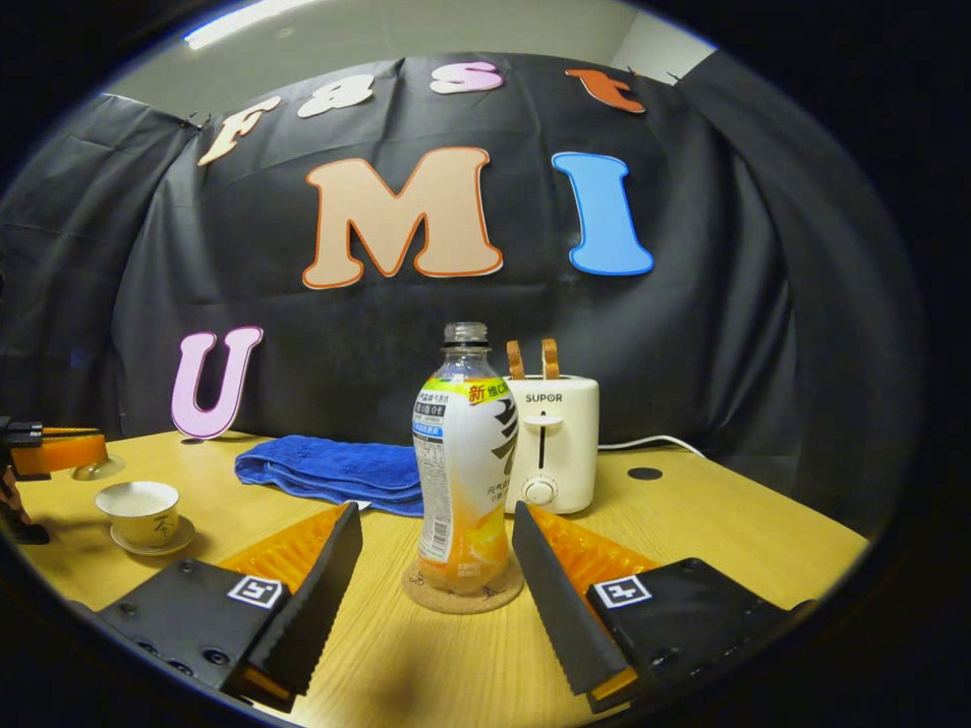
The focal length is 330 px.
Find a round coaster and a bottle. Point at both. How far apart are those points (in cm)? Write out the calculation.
Round coaster: pixel (445, 602), depth ≈ 14.7 cm
Bottle: pixel (463, 418), depth ≈ 13.8 cm
Offset in the image plane ≈ 13.2 cm
Depth offset = 14.7 - 13.8 = 0.9 cm
Straight-line distance = √(offset in the image plane² + depth offset²) = √(13.2² + 0.9²) = 13.2 cm
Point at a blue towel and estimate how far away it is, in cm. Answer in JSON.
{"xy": [336, 471], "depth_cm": 33.4}
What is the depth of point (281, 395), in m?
0.56
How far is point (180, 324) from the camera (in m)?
0.53
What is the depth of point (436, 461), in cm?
14.4
